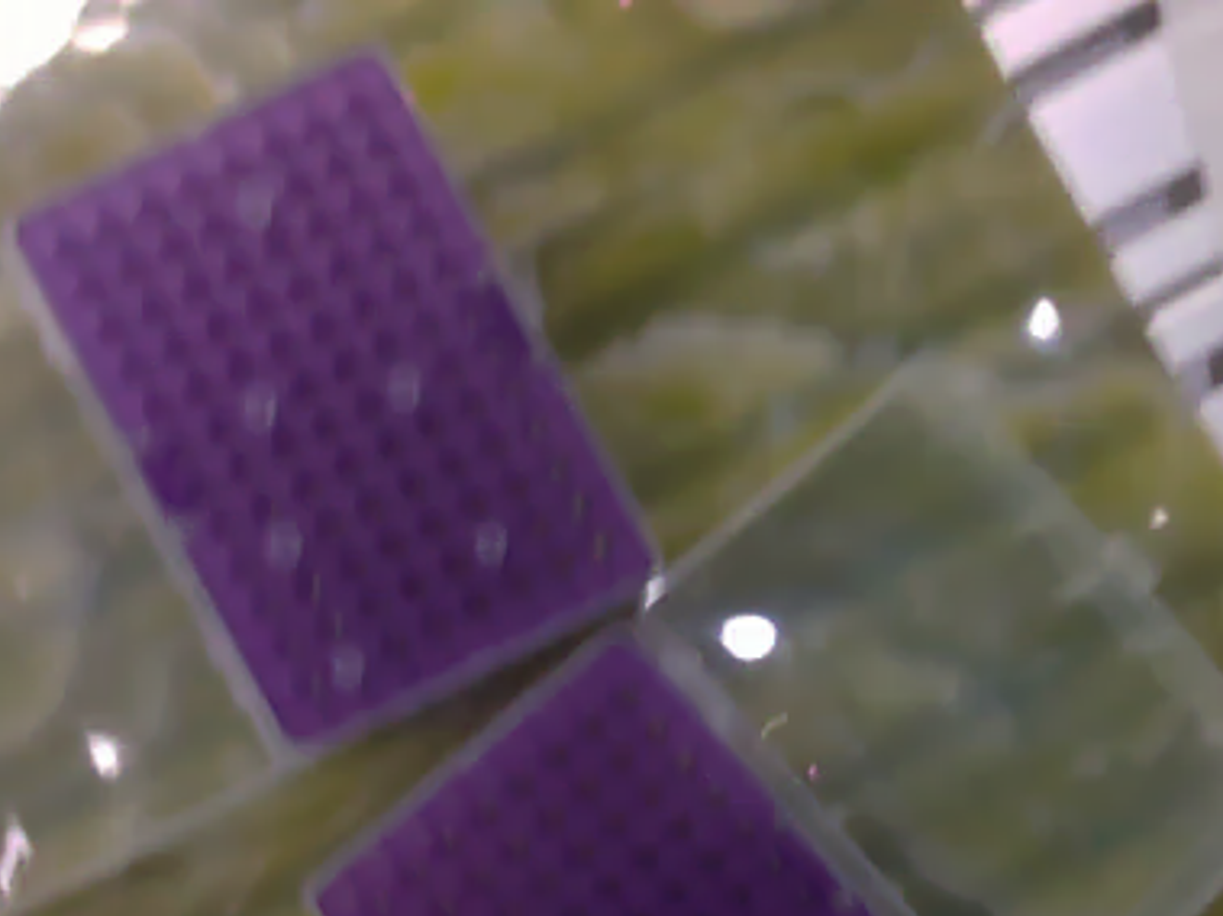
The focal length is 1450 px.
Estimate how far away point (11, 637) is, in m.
0.314
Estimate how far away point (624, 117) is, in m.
0.322
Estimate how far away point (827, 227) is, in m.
0.323
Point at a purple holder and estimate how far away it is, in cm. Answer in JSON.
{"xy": [375, 472], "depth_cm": 27.3}
